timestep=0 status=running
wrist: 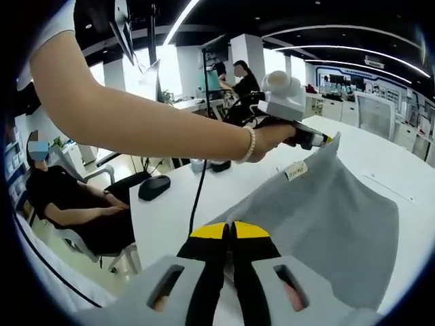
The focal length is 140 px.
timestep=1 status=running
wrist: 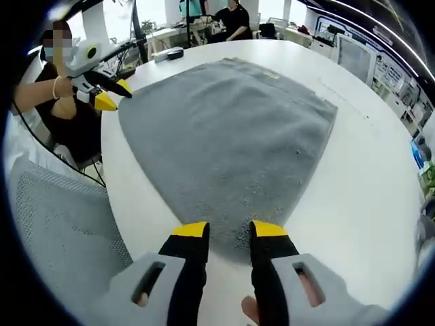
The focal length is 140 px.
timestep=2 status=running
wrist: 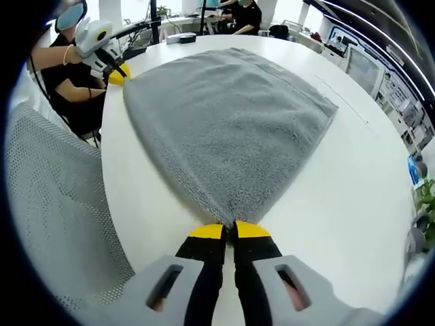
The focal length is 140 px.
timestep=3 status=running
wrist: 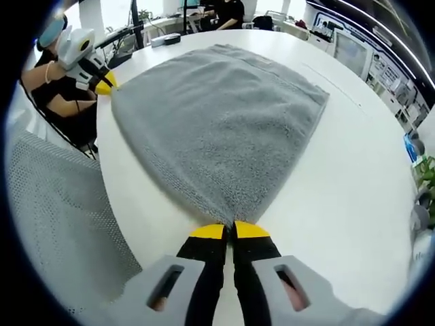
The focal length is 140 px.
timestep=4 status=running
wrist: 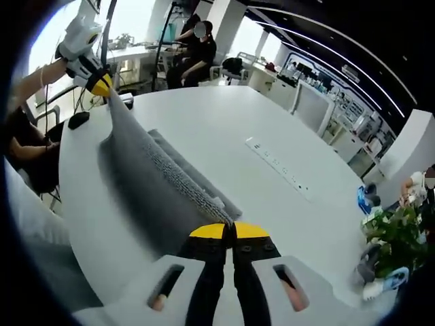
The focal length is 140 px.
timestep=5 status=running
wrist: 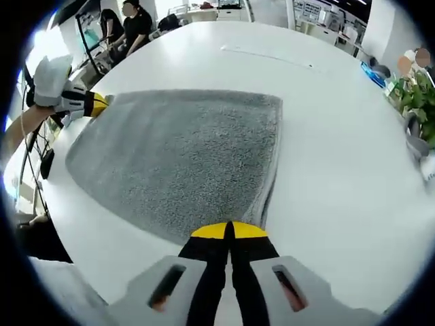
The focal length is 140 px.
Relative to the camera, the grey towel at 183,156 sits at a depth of 13.5 centimetres.
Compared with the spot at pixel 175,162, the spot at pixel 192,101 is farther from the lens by 2.7 centimetres.
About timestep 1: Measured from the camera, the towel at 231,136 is 19.1 centimetres away.
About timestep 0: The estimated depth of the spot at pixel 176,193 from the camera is 34.1 centimetres.
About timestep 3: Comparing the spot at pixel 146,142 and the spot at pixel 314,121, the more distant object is the spot at pixel 314,121.
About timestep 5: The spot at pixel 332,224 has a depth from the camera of 11.3 centimetres.
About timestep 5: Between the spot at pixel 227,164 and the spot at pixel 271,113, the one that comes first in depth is the spot at pixel 227,164.
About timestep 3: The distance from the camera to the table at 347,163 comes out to 16.5 centimetres.
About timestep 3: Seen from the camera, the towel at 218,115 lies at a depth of 18.0 centimetres.
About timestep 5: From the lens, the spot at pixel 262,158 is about 13.2 centimetres away.
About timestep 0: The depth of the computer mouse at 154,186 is 32.9 centimetres.
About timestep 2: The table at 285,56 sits 40.1 centimetres from the camera.
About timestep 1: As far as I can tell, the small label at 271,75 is 30.8 centimetres from the camera.
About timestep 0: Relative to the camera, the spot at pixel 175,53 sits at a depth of 354.6 centimetres.
